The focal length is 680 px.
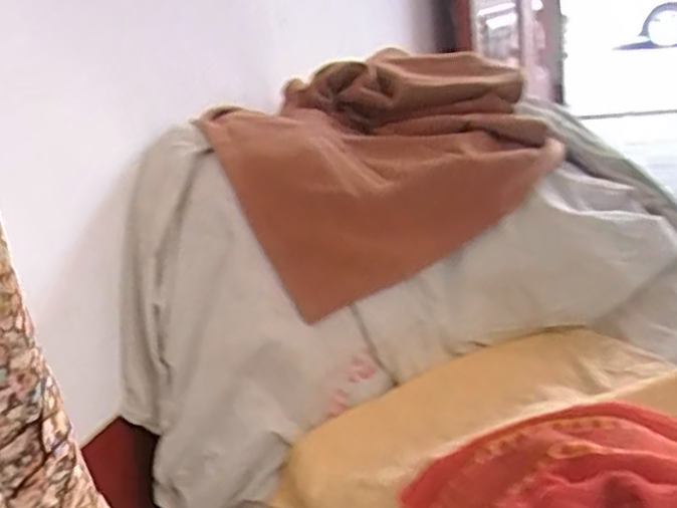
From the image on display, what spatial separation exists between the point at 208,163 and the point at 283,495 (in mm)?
461

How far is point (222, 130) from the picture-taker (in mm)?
1010

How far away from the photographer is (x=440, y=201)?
94.1 centimetres

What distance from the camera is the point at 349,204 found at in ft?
3.04

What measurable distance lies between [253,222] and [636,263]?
578mm

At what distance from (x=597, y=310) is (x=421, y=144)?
0.36 m

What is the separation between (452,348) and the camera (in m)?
0.94

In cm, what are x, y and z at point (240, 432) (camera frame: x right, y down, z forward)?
(-12.4, 22.6, 86.3)

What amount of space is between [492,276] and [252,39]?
746 millimetres

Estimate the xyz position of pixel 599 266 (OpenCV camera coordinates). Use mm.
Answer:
(388, 19, 1013)

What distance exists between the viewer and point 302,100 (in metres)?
1.16

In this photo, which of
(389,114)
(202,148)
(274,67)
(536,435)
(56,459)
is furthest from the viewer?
(274,67)

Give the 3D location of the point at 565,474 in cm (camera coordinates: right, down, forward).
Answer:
(18.3, 17.9, 55.1)

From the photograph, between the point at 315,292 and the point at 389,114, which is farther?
the point at 389,114

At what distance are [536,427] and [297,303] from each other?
386 millimetres

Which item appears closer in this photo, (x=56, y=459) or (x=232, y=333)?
(x=56, y=459)

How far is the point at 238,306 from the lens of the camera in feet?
2.90

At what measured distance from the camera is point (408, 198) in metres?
0.94

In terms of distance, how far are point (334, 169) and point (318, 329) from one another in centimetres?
22.5

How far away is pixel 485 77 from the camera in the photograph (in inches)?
41.23

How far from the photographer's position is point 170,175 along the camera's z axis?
95.2cm

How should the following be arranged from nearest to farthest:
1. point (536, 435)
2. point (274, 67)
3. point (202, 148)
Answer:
point (536, 435) < point (202, 148) < point (274, 67)

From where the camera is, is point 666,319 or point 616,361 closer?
point 616,361
